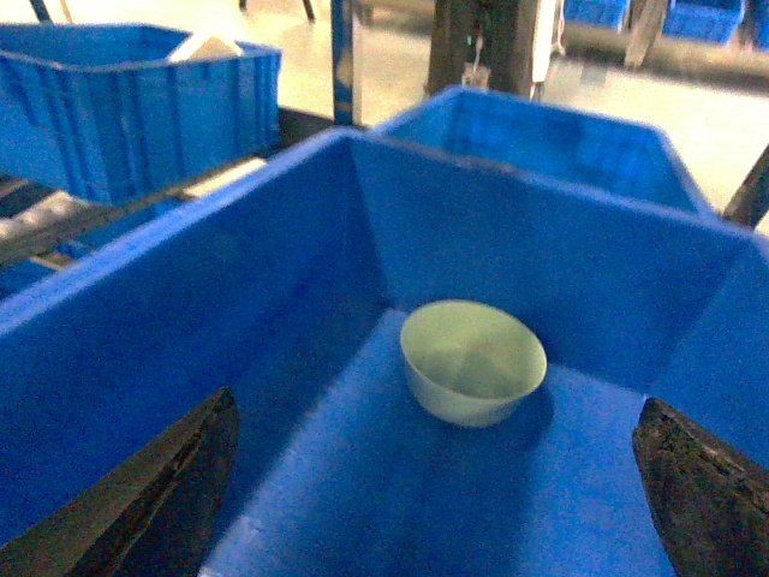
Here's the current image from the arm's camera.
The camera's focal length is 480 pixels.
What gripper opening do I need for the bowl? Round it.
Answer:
Somewhere near 12cm.
